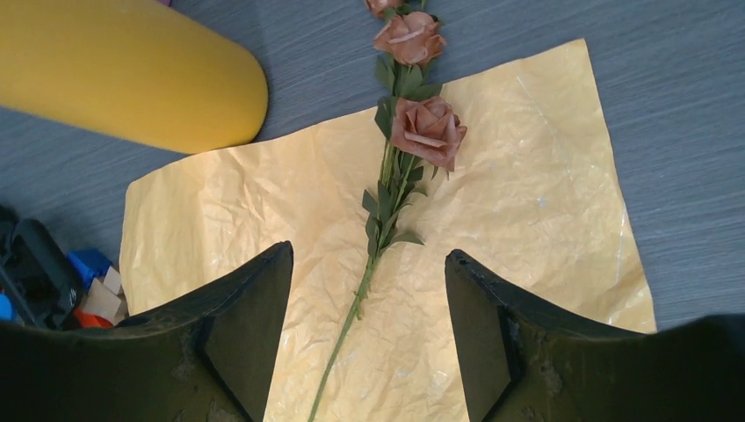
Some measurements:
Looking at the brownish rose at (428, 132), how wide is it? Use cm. I'd say 5.4 cm.
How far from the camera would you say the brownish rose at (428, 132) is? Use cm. Looks like 28.0 cm.
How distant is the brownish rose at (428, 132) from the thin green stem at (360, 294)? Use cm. approx 16.5 cm
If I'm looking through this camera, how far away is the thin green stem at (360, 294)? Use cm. About 35.7 cm.
